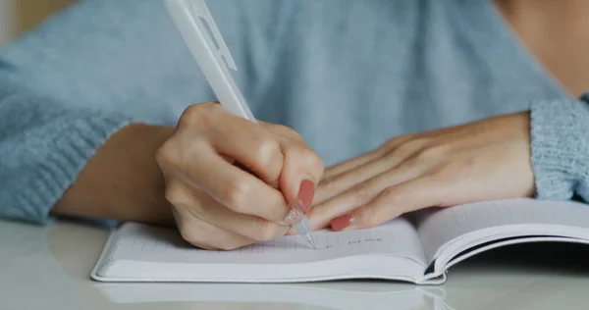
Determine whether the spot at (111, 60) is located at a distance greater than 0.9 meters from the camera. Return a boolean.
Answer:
false
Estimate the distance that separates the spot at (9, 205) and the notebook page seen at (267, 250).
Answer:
0.165 meters
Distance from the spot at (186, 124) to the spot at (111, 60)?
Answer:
0.233 meters
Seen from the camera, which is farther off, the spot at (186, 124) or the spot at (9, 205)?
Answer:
the spot at (9, 205)
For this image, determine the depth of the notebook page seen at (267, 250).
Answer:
0.504 meters
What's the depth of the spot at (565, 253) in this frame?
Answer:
0.529 meters
